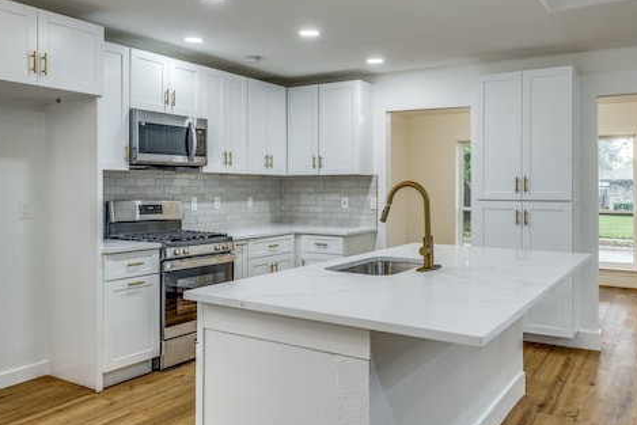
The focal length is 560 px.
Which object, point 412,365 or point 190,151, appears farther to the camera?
point 190,151

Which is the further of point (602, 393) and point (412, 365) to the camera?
point (602, 393)

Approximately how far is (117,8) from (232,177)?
2.22 metres

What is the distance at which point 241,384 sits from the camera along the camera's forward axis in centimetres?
204

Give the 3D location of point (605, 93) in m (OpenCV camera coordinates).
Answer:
(2.26, -0.94, 4.44)

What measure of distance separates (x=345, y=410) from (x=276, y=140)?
376 cm

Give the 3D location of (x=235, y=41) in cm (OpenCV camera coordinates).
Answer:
(-60, -124, 399)

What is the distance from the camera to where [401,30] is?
12.3ft

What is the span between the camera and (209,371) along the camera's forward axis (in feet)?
6.94

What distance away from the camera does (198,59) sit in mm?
4638

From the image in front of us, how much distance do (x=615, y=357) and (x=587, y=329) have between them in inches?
11.7

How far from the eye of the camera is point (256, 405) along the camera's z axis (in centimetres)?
201

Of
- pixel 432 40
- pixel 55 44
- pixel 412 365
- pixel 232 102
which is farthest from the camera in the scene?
pixel 232 102

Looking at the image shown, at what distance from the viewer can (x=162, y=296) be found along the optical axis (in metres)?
3.81

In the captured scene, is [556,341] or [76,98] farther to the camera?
[556,341]

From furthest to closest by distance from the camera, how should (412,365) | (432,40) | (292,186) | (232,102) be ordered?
1. (292,186)
2. (232,102)
3. (432,40)
4. (412,365)

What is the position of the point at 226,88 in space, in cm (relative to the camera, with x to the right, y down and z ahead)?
(-78, -104, 467)

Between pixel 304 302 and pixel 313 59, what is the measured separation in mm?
3154

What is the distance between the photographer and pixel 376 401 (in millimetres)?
1825

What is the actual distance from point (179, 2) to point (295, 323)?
2119 millimetres

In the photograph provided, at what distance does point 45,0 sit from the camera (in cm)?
309

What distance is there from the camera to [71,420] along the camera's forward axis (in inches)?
121

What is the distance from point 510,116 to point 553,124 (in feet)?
1.10
